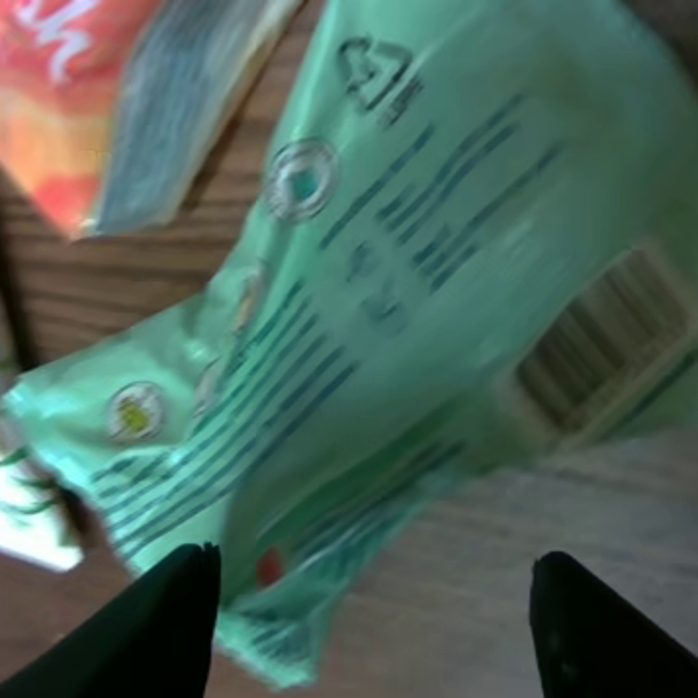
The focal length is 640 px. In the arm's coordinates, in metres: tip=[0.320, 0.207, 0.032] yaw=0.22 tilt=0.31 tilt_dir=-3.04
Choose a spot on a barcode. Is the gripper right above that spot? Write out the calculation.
Barcode: pixel (630, 323)
Going straight down, the gripper lands at: (381, 566)
Error right in the picture ≈ 0.030 m
Error up in the picture ≈ 0.041 m
Picture right, in the arm's axes = (cos(yaw), sin(yaw)) = (cos(0.22), sin(0.22)) = (0.976, 0.218)
Picture up, in the arm's axes = (-sin(yaw), cos(yaw)) = (-0.218, 0.976)
Move = error right × picture right + error up × picture up = 0.030 × (0.976, 0.218) + 0.041 × (-0.218, 0.976) = (0.020, 0.047) m
Goal = tip + move = (0.320, 0.207) + (0.020, 0.047) = (0.340, 0.254) m
Distance to move = √(0.020² + 0.047²) = 0.051 m
Lined up (within 0.02 m)? 0.051 ≥ 0.02, so no
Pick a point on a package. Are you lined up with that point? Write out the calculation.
Package: pixel (92, 87)
Going straight down, the gripper lands at: (381, 566)
Error right in the picture ≈ -0.046 m
Error up in the picture ≈ 0.069 m
Picture right, in the arm's axes = (cos(yaw), sin(yaw)) = (cos(0.22), sin(0.22)) = (0.976, 0.218)
Picture up, in the arm's axes = (-sin(yaw), cos(yaw)) = (-0.218, 0.976)
Move = error right × picture right + error up × picture up = -0.046 × (0.976, 0.218) + 0.069 × (-0.218, 0.976) = (-0.060, 0.057) m
Goal = tip + move = (0.320, 0.207) + (-0.060, 0.057) = (0.260, 0.264) m
Distance to move = √((-0.060)² + 0.057²) = 0.083 m
Lined up (within 0.02 m)? 0.083 ≥ 0.02, so no
